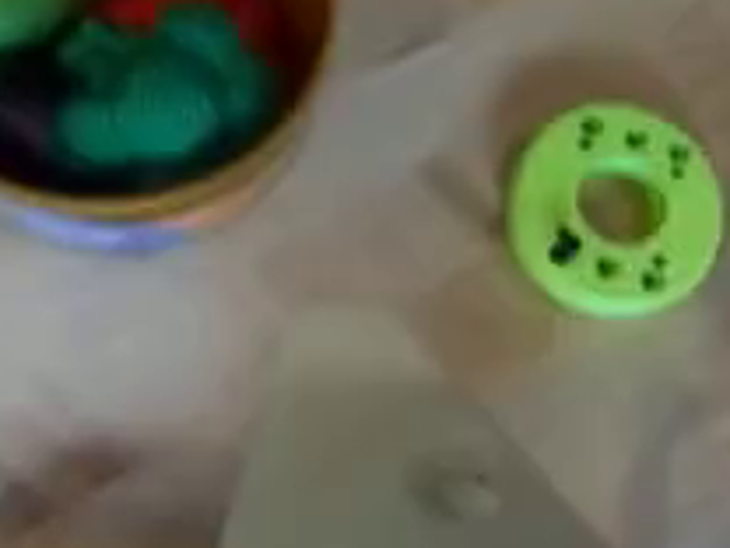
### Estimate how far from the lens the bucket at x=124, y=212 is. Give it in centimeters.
40.0 cm

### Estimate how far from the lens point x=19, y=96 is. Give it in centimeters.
42.4 cm

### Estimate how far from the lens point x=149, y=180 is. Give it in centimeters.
41.5 cm

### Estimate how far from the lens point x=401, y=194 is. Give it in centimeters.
51.2 cm

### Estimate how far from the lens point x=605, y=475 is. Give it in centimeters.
49.2 cm

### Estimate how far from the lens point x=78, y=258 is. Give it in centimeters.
49.1 cm

